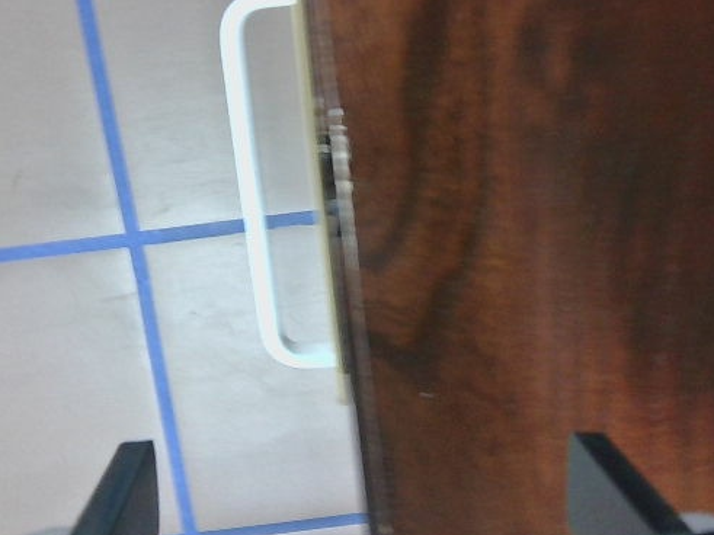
[request] Moving forward 10 cm along where it's aimed, does the hand stay short of the white curved handle near x=263, y=0? (Y/N)
[reply] Y
[request] Right or left: which way to slide the gripper toward the white curved handle near x=263, y=0?
[reply] From what I can see, left.
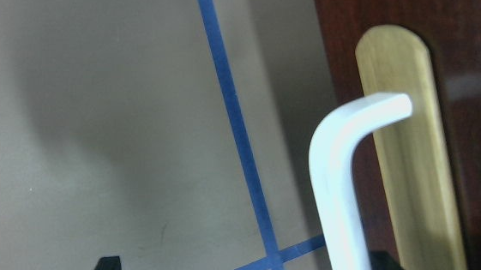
[request] Right or left: which way to slide the gripper toward the white curved handle near x=337, y=136?
[reply] From what I can see, right.
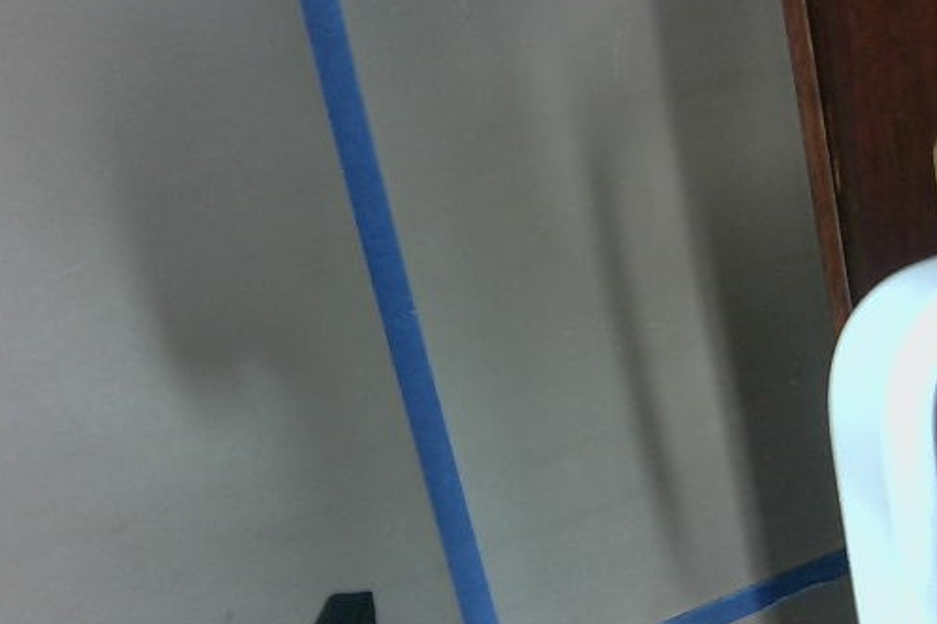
[request] Right or left: which way to slide the gripper toward the white curved handle near x=905, y=332?
[reply] From what I can see, right.
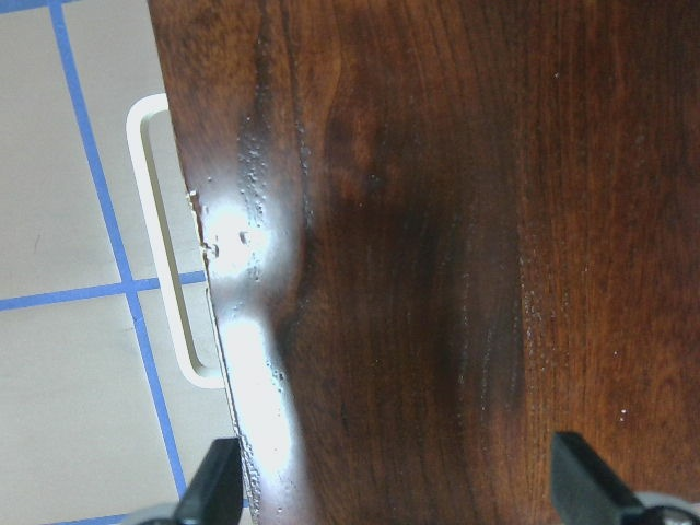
[request] Right or left: which way to slide the gripper toward the white curved handle near x=202, y=376?
[reply] From what I can see, left.
